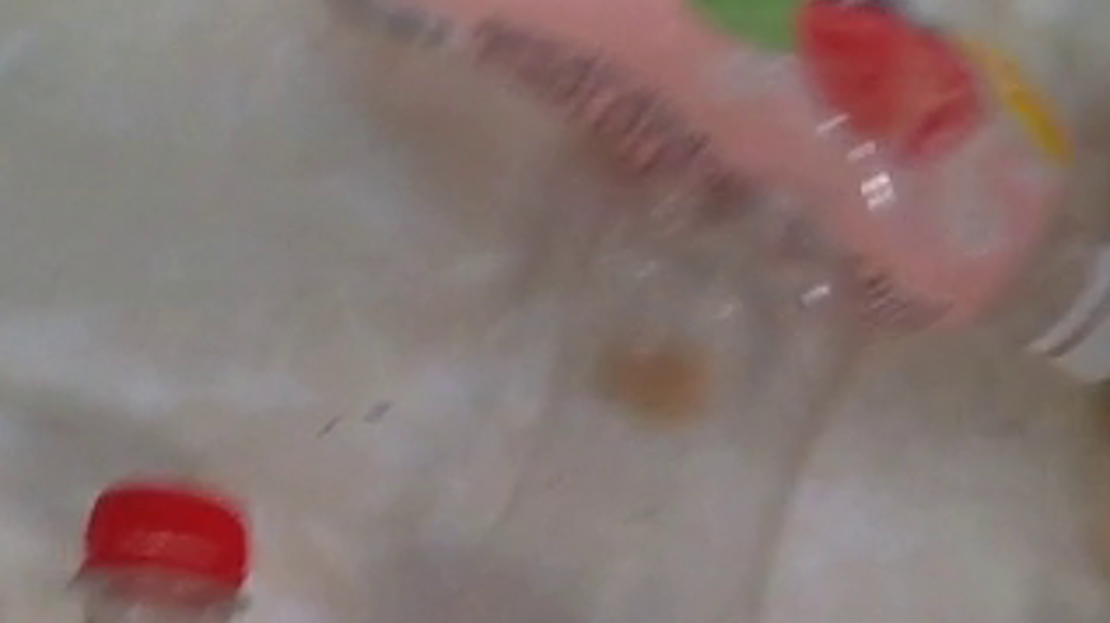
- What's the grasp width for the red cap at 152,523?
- ~1.5 centimeters
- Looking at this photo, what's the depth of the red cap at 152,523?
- ~24.4 centimeters
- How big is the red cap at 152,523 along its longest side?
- ~2.8 centimeters
